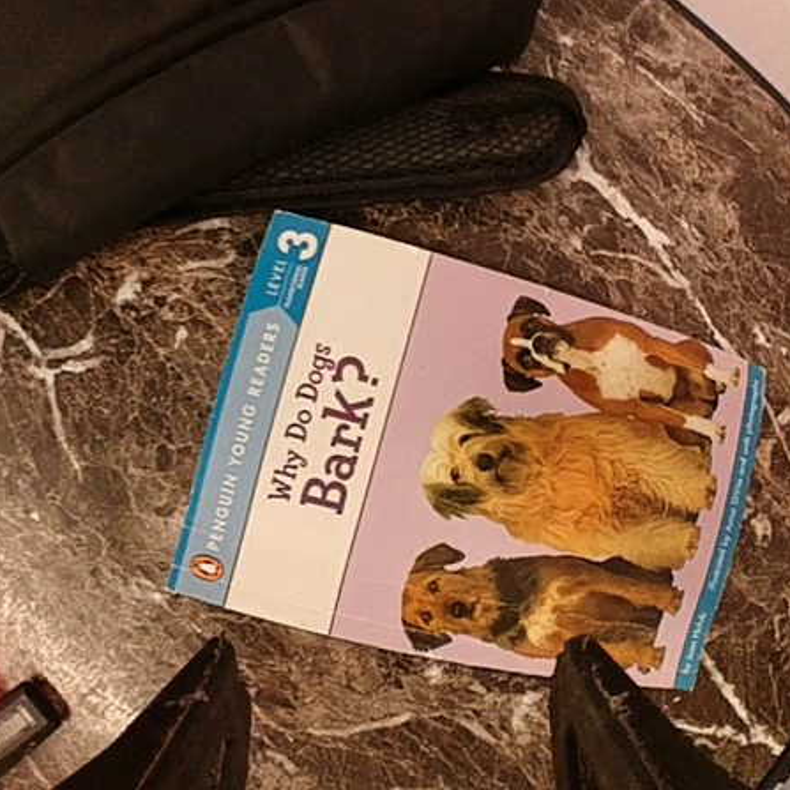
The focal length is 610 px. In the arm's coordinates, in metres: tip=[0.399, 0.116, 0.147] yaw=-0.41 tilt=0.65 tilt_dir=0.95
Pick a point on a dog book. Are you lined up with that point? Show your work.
Dog book: at (469, 455)
Spot straight below the gripper: (348, 571)
Error right in the picture ≈ 0.045 m
Error up in the picture ≈ 0.044 m
Picture right, in the arm's axes = (cos(yaw), sin(yaw)) = (cos(-0.41), sin(-0.41)) = (0.917, -0.399)
Picture up, in the arm's axes = (-sin(yaw), cos(yaw)) = (0.399, 0.917)
Move = error right × picture right + error up × picture up = 0.045 × (0.917, -0.399) + 0.044 × (0.399, 0.917) = (0.059, 0.022) m
Goal = tip + move = (0.399, 0.116) + (0.059, 0.022) = (0.458, 0.138) m
Length of the move = √(0.059² + 0.022²) = 0.063 m
Lined up (within 0.02 m)? 0.063 ≥ 0.02, so no
